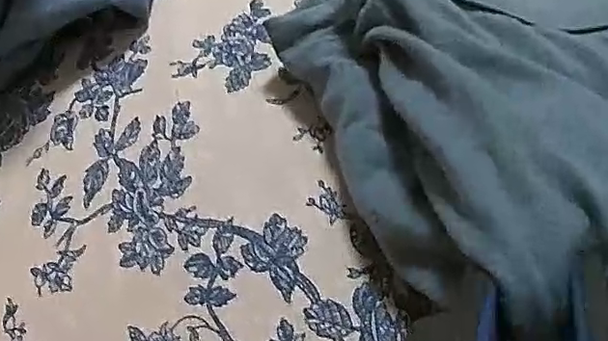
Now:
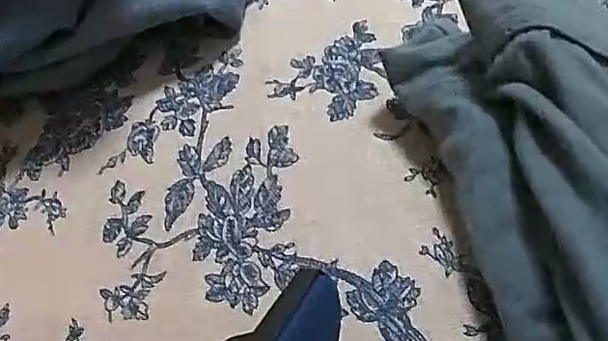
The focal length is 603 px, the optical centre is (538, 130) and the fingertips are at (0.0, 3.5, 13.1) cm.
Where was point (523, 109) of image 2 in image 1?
[386, 56]
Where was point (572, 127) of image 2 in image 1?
[433, 66]
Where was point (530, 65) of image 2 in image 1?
[390, 14]
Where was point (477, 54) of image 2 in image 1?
[349, 13]
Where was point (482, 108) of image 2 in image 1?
[354, 62]
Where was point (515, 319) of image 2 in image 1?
[392, 257]
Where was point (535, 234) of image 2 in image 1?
[401, 172]
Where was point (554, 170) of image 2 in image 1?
[414, 109]
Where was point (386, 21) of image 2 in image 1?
out of view
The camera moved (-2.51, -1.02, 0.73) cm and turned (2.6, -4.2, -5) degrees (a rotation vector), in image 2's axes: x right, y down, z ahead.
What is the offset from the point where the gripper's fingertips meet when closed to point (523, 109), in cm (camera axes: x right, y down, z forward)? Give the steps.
Same point in image 1: (386, 56)
Lens distortion: small
With the camera's turn undone = (386, 56) rotated by (-2.6, 4.2, 5) degrees = (438, 74)
Shift in x = 438 - 523 = -85 px
Pixels from centre = 438 - 538 = -100 px
Depth = (focal length * move right - pixels from centre * move ahead) / shift = (603 * (-2.51) - (-100) * 0.73) / (-85) = (-1513.53 - (-73)) / (-85) = -1440.53 / (-85) = 16.9 cm
Right of the camera = (x - centre x) * depth / focal length = (523 - 538) * 16.9 / 603 = -0.4 cm
Down from the camera = (y - centre y) * depth / focal length = (109 - 130) * 16.9 / 603 = -0.6 cm
From the fingertips = (right, down, depth) - fingertips = (-0.4, -0.6, 16.9) - (0.0, 3.5, 13.1) = (-0.4, -4.1, 3.8) cm
Between the fingers? no
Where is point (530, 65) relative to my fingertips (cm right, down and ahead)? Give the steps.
Same point in image 1: (390, 14)
Lens distortion: small
With the camera's turn undone = (390, 14) rotated by (-2.6, 4.2, 5) degrees = (446, 33)
Shift in x = 446 - 530 = -84 px
Pixels from centre = 446 - 538 = -92 px
Depth = (focal length * move right - pixels from centre * move ahead) / shift = (603 * (-2.51) - (-92) * 0.73) / (-84) = (-1513.53 - (-67.16)) / (-84) = -1446.37 / (-84) = 17.2 cm
Right of the camera = (x - centre x) * depth / focal length = (530 - 538) * 17.2 / 603 = -0.2 cm
Down from the camera = (y - centre y) * depth / focal length = (65 - 130) * 17.2 / 603 = -1.9 cm
From the fingertips = (right, down, depth) - fingertips = (-0.2, -1.9, 17.2) - (0.0, 3.5, 13.1) = (-0.2, -5.4, 4.1) cm
Between the fingers? no
